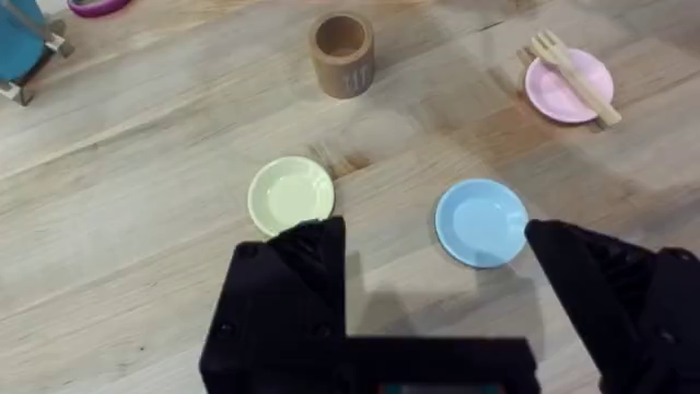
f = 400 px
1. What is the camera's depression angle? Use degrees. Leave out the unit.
73
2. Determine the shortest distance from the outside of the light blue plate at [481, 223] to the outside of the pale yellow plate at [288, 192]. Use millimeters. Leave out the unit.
92
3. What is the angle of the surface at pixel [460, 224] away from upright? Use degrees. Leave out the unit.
88
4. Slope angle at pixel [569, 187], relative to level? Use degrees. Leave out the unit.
0
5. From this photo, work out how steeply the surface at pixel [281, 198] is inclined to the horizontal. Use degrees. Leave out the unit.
1
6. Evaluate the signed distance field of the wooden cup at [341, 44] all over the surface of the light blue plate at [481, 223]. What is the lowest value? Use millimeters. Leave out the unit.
125
